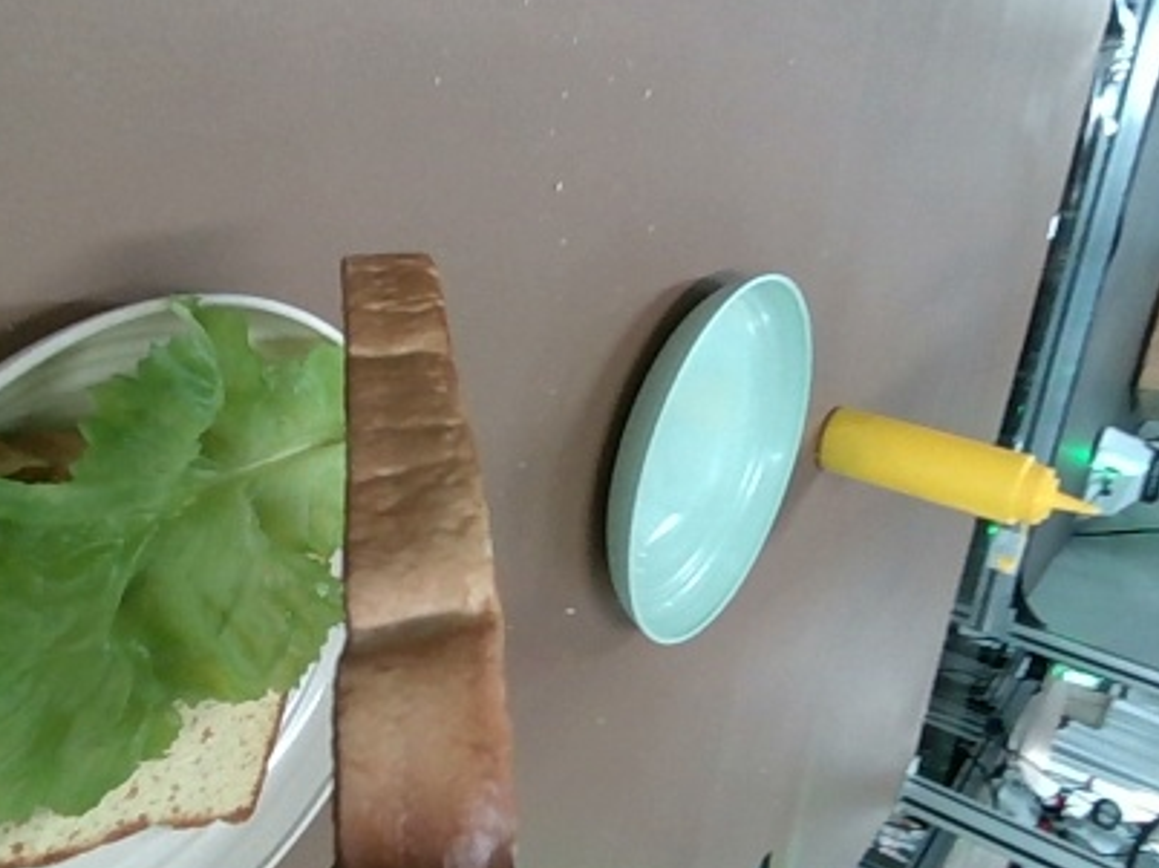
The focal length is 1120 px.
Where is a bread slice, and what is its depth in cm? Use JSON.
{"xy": [425, 820], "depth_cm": 12.0}
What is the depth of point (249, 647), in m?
0.291
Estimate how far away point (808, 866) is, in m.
1.215
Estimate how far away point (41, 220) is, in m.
0.267
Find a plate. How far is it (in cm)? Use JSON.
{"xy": [707, 454], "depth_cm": 63.6}
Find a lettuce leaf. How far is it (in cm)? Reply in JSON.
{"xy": [36, 627], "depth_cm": 25.1}
